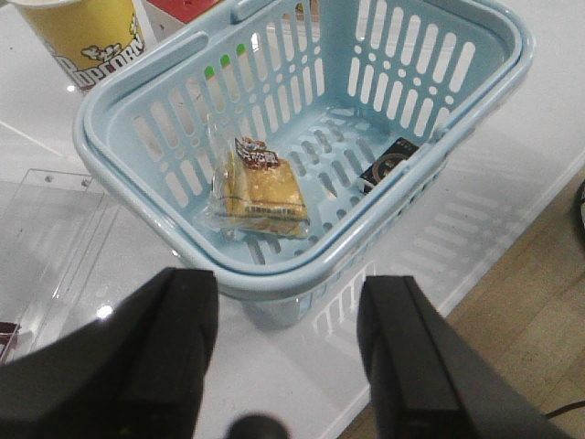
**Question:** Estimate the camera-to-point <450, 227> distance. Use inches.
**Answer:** ~18.1in

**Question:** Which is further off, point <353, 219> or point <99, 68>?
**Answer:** point <99, 68>

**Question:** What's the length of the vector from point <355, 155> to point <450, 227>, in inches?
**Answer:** ~5.1in

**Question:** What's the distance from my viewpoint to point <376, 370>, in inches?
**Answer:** ~3.7in

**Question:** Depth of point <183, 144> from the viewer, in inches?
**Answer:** ~16.7in

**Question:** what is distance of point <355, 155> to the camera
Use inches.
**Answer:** ~20.1in

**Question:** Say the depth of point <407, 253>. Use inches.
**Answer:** ~17.6in

